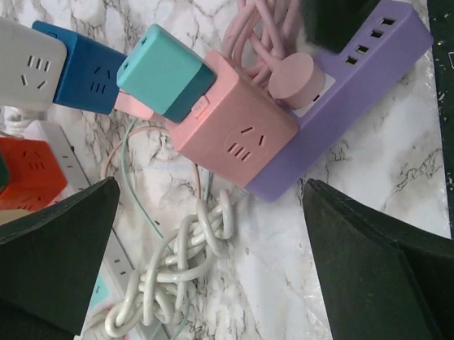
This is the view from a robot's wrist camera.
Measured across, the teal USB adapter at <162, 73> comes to 4.6 cm.
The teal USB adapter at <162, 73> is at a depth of 18.0 cm.
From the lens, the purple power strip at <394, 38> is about 18.7 cm away.
